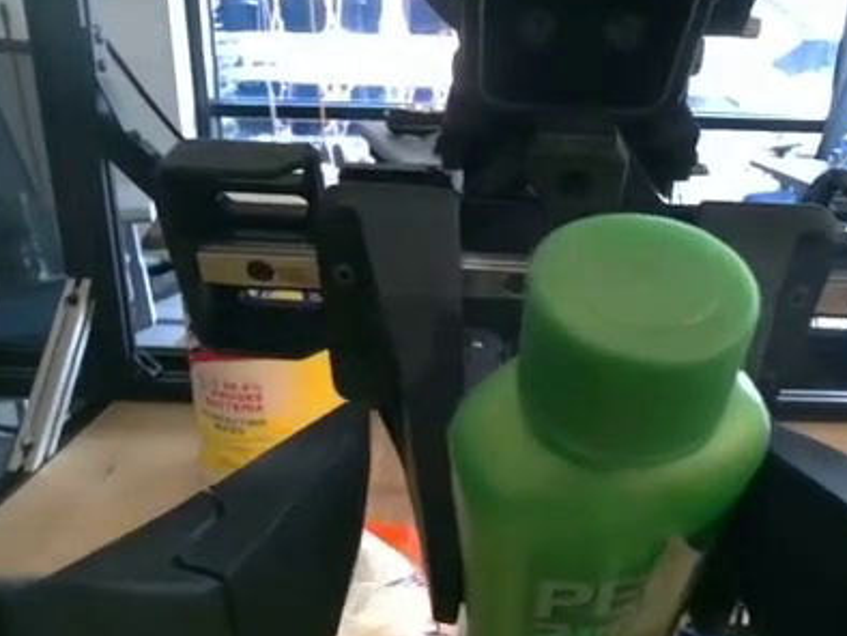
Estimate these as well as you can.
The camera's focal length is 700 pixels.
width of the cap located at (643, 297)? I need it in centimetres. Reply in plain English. The real width of the cap located at (643, 297) is roughly 2.1 cm.
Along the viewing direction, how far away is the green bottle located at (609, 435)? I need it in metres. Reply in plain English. From the viewpoint of this photo, the green bottle located at (609, 435) is 0.068 m away.
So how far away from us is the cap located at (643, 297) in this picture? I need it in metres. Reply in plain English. The depth of the cap located at (643, 297) is 0.068 m.
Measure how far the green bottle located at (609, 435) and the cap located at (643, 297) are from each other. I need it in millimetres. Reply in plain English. As the crow flies, the green bottle located at (609, 435) to the cap located at (643, 297) is 14 mm.
